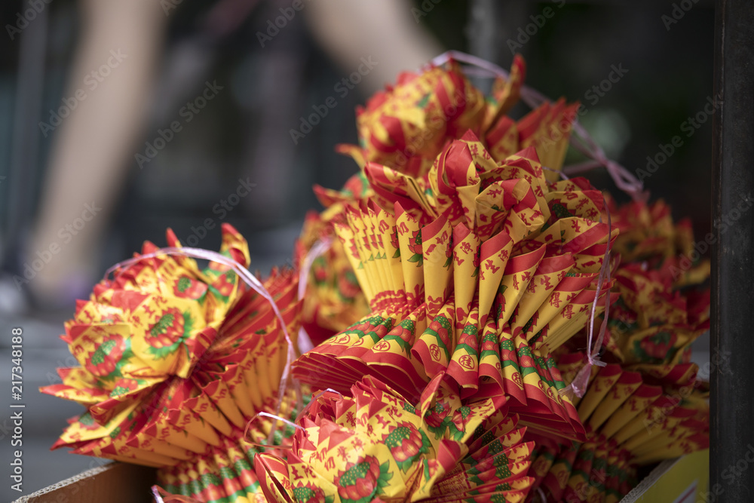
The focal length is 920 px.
the pleated paper fan shape seen at column 470, row 283 distance from lens = 534 mm
the point at column 676, row 415/the point at column 387, row 432 closer to camera = the point at column 387, row 432
range to the point at column 734, row 391 = 525 mm
